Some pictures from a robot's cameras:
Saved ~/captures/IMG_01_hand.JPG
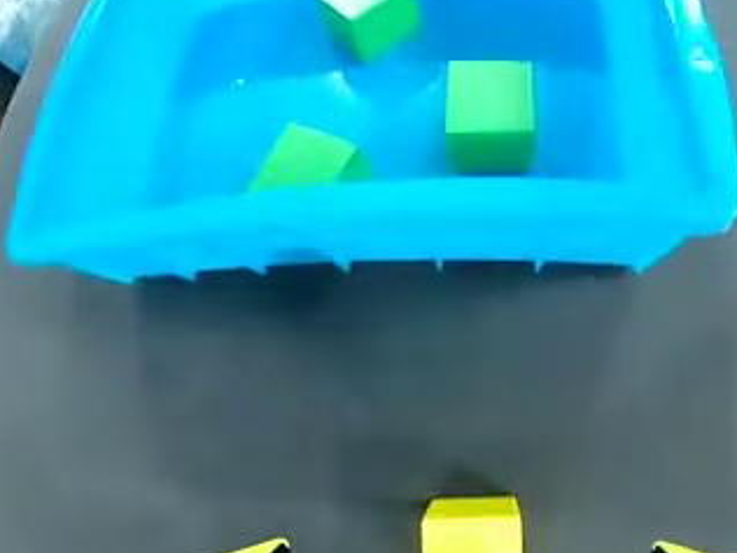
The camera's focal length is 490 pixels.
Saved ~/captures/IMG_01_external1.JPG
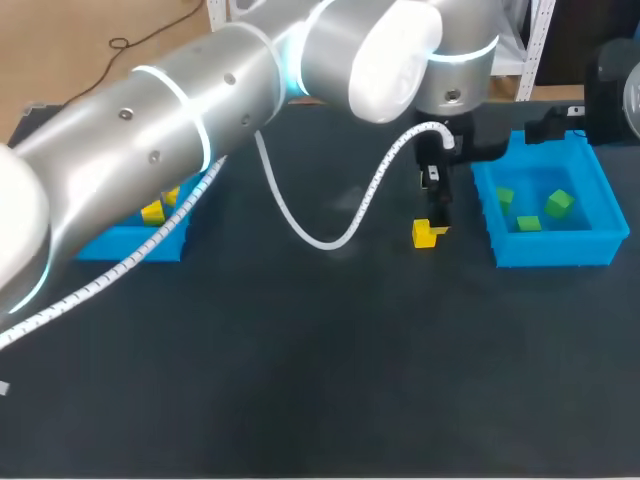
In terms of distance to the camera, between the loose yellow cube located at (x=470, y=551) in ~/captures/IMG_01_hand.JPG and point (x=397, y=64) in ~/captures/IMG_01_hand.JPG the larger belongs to point (x=397, y=64) in ~/captures/IMG_01_hand.JPG.
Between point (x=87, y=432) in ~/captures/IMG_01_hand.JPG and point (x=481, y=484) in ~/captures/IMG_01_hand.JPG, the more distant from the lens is point (x=87, y=432) in ~/captures/IMG_01_hand.JPG.
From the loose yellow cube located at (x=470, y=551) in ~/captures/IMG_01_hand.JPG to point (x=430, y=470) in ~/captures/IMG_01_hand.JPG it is 4 centimeters.
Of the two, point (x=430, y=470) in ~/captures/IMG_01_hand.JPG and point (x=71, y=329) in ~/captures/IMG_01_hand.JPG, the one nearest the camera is point (x=430, y=470) in ~/captures/IMG_01_hand.JPG.
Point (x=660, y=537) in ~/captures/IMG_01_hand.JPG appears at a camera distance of 14 centimeters.
